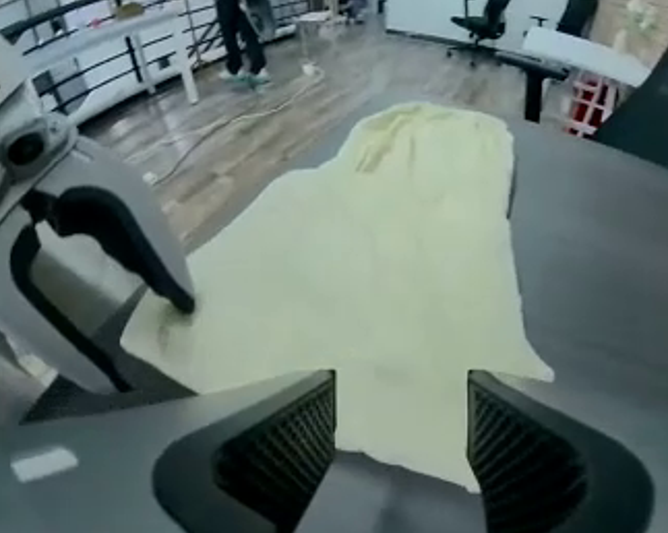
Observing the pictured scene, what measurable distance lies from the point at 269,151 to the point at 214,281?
1671mm

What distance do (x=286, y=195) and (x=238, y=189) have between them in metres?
1.35

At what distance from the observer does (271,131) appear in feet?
6.26

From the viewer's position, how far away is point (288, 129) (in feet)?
6.27

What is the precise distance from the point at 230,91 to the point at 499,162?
2689 mm

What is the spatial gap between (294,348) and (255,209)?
0.479 feet

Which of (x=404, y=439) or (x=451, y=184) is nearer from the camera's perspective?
(x=404, y=439)

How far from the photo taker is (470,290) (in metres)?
0.21

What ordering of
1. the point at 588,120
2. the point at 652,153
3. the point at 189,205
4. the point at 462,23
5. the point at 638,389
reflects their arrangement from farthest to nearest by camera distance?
the point at 462,23, the point at 189,205, the point at 588,120, the point at 652,153, the point at 638,389

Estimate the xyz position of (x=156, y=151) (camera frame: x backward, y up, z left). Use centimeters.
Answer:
(-186.0, 68.6, 116.0)

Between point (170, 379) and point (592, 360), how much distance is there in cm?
29.3

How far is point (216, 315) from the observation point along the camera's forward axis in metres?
0.22

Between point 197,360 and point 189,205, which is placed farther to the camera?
point 189,205

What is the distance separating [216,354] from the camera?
0.679 feet

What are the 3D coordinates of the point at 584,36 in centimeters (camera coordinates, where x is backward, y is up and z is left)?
(-203.8, 237.3, -251.5)

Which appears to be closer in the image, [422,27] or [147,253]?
[147,253]

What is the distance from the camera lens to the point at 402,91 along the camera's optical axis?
1.582 feet

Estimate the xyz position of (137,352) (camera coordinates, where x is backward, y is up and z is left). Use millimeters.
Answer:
(-208, -61, 136)

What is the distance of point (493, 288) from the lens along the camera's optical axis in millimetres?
208

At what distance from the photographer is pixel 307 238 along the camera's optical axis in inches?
10.48

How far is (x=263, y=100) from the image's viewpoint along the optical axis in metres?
2.23

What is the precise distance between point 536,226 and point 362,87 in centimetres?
249.7

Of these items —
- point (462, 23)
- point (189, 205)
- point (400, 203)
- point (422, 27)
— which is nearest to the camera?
point (400, 203)
